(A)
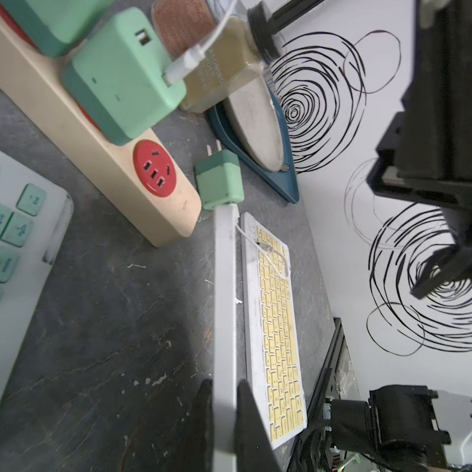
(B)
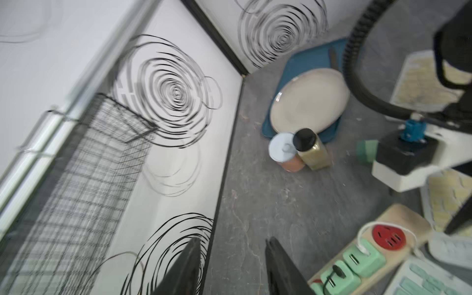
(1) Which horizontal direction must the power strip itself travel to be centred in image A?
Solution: right
